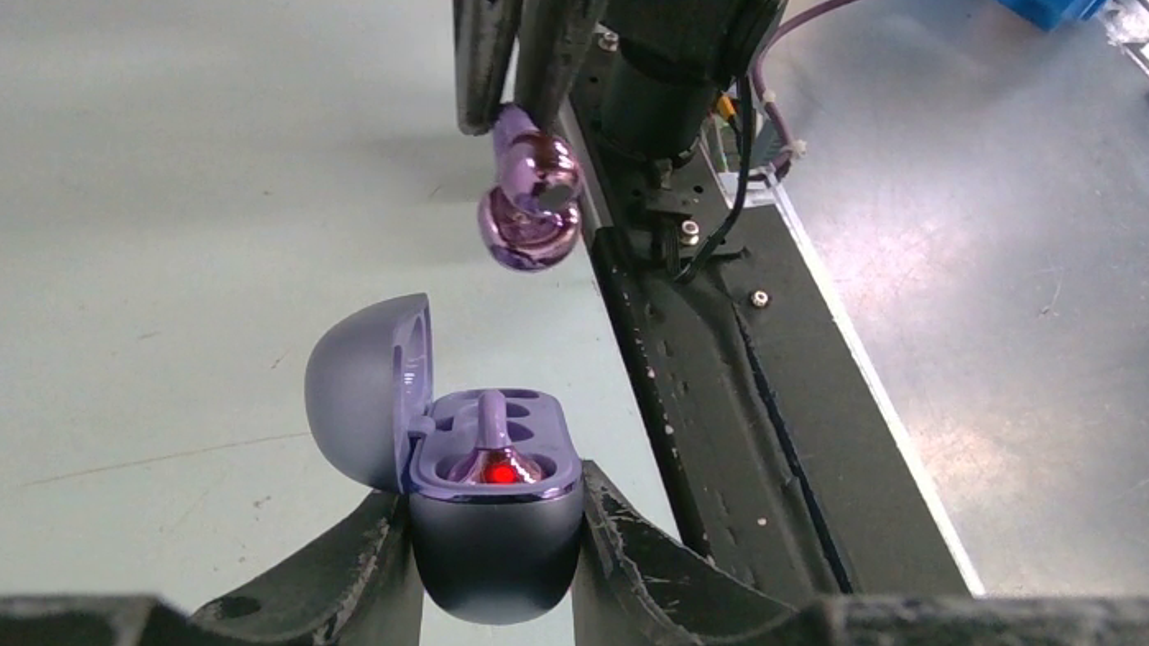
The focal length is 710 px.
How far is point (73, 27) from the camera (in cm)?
44.3
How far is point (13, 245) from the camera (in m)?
0.359
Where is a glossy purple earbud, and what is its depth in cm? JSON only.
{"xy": [528, 209], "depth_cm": 11.3}
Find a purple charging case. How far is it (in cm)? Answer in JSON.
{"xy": [493, 533], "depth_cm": 10.2}
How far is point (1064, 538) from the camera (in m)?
0.348
